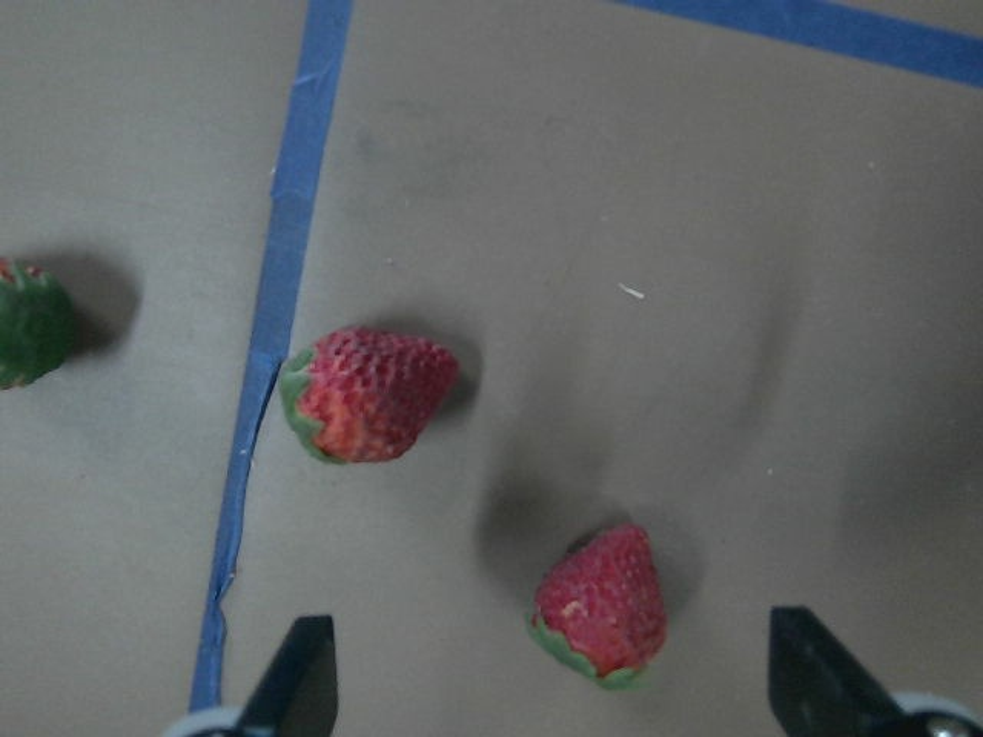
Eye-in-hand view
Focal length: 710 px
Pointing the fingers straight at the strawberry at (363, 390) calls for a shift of two inches left and two inches up.
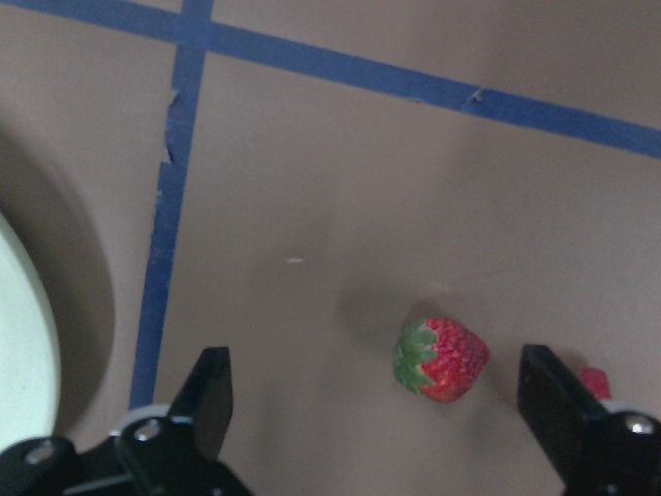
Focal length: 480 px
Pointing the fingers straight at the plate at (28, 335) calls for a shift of five inches left and zero inches up.
